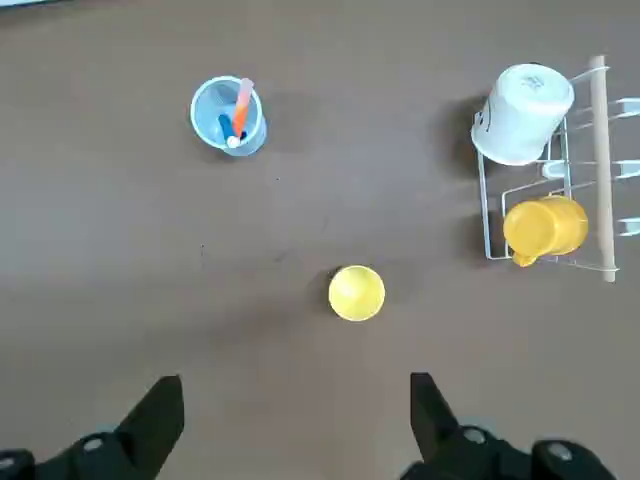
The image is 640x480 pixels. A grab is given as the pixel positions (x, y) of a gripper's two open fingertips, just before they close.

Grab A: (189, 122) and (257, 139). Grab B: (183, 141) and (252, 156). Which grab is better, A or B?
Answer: A

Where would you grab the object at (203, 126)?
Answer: [[189, 120], [257, 140]]

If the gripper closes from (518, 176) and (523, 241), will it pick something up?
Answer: No

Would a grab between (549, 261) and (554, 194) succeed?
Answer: Yes

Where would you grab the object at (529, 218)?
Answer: [[551, 262], [552, 192]]

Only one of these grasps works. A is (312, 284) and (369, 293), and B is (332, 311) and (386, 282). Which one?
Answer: B

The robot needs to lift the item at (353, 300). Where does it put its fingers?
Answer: [[326, 301], [382, 274]]

